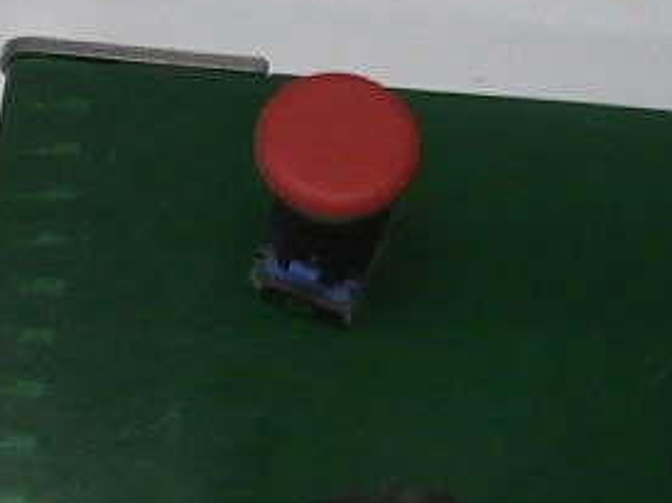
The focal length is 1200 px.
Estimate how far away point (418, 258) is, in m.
0.35
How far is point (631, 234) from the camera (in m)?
0.36
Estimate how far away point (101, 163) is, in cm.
35.3
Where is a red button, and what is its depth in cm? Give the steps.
Location: (334, 136)
Edge pixels: (256, 147), (418, 147)
Apparent span = 418 − 256 = 162 px
Physical span ≈ 3.9 cm
Depth = focal length × physical span / apparent span = 1200 × 3.9 / 162 = 28.9 cm
